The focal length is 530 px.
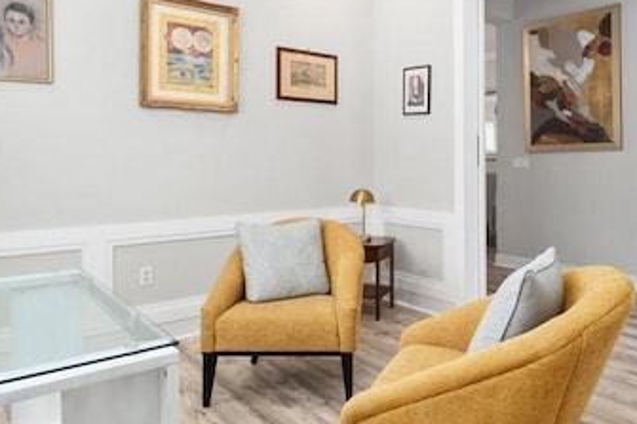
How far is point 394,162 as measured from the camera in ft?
13.8

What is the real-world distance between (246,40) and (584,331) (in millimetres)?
3141

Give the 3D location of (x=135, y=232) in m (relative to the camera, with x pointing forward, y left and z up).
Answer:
(3.50, 1.08, -0.11)

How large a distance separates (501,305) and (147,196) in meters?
2.55

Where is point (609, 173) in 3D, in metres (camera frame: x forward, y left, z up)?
(4.33, -2.55, 0.33)

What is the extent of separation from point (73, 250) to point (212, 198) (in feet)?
2.79

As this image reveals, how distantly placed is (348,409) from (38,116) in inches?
101

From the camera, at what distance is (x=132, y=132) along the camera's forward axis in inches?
136

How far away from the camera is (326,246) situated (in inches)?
118

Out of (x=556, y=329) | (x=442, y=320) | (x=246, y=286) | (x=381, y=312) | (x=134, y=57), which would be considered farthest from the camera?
(x=381, y=312)

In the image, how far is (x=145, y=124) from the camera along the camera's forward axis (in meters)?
3.50

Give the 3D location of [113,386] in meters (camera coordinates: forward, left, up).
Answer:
(1.39, 0.47, -0.40)

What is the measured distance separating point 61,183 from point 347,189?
1.97 metres

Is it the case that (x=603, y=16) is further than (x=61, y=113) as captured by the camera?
Yes

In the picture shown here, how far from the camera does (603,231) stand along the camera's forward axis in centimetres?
443

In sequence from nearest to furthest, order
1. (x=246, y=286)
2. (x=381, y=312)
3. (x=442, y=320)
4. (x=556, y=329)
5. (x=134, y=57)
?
1. (x=556, y=329)
2. (x=442, y=320)
3. (x=246, y=286)
4. (x=134, y=57)
5. (x=381, y=312)

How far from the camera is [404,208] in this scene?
418 centimetres

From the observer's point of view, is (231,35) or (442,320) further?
(231,35)

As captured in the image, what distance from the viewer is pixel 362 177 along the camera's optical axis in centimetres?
439

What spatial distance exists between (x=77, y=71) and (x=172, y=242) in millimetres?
1161

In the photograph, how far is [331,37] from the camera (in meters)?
4.14

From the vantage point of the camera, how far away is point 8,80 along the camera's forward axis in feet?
10.2

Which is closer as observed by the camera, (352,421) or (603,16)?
(352,421)
